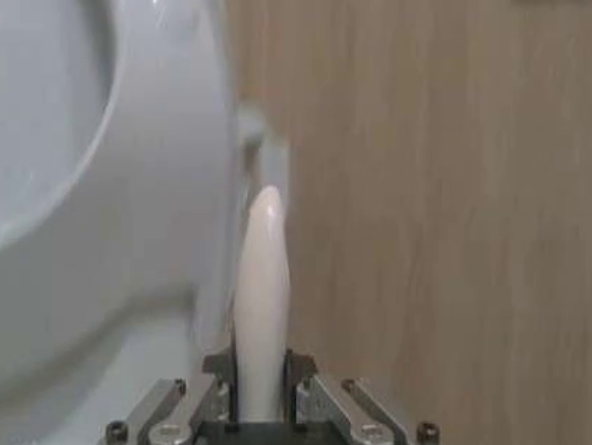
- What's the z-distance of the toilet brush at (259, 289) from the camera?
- From the lens, the toilet brush at (259, 289) is about 7 inches away.
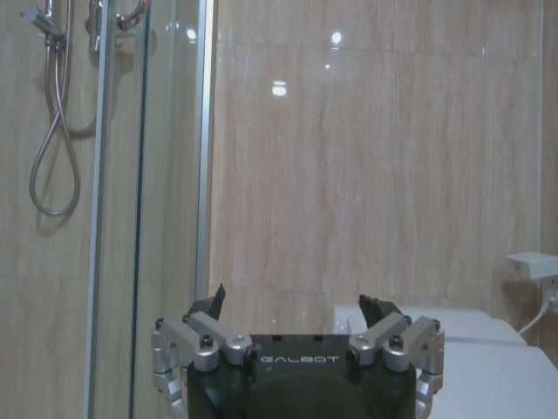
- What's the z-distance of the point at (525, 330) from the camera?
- From the lens, the point at (525, 330) is about 32 inches away.
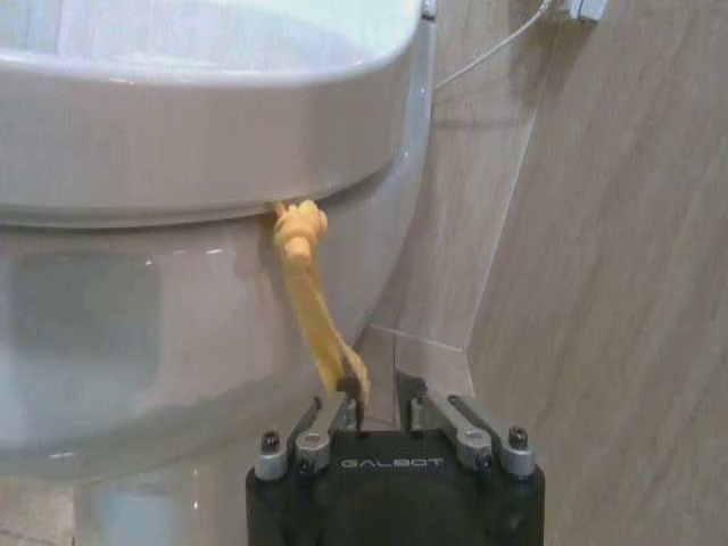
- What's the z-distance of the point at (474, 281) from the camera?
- From the lens, the point at (474, 281) is about 31 inches away.
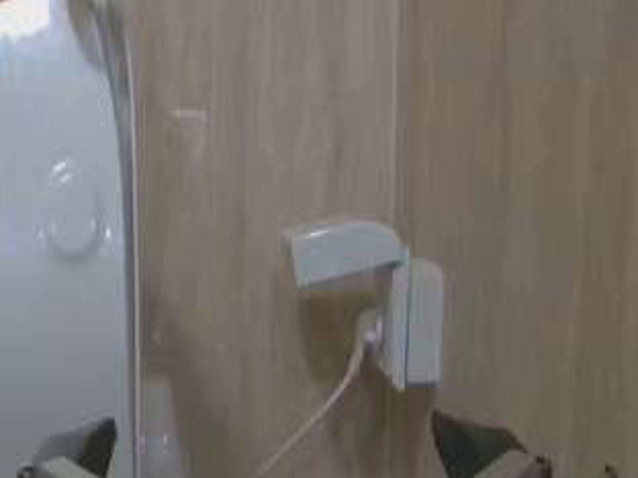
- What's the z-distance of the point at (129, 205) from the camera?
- From the lens, the point at (129, 205) is about 16 inches away.
